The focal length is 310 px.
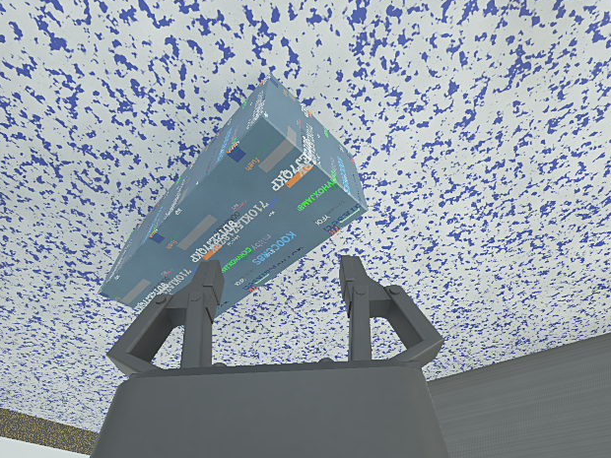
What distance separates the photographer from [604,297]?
0.364 metres

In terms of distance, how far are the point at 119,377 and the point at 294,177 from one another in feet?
1.543

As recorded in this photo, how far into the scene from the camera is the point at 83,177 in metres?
0.237

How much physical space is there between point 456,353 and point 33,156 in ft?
1.693

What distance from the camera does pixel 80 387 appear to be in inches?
18.92

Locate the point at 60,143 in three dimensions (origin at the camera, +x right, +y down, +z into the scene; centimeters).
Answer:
(-17.0, -6.0, 21.8)

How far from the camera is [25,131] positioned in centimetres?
21.2

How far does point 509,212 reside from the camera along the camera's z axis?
0.273 m

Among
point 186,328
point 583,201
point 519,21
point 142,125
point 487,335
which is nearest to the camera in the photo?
point 186,328

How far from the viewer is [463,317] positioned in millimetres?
382

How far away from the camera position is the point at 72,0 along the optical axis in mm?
166

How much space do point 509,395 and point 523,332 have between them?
111 mm

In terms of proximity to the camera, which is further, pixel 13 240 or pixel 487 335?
pixel 487 335

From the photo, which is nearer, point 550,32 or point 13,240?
point 550,32

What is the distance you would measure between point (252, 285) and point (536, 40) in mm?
233

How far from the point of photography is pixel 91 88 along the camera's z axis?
19.5cm

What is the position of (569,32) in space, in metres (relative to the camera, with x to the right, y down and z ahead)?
(0.153, -0.114, 0.183)
